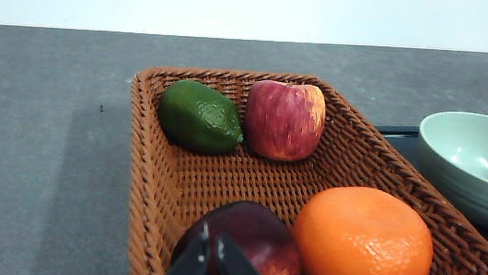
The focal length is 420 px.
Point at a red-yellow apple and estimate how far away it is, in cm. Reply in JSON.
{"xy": [284, 113], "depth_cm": 34.0}
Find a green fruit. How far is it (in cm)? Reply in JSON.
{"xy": [199, 118], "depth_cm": 34.9}
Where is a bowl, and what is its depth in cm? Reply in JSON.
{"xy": [458, 141], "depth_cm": 39.6}
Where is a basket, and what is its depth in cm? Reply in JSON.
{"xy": [179, 184], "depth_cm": 33.6}
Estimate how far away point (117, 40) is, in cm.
65.6
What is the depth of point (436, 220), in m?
0.258
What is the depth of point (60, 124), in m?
0.417
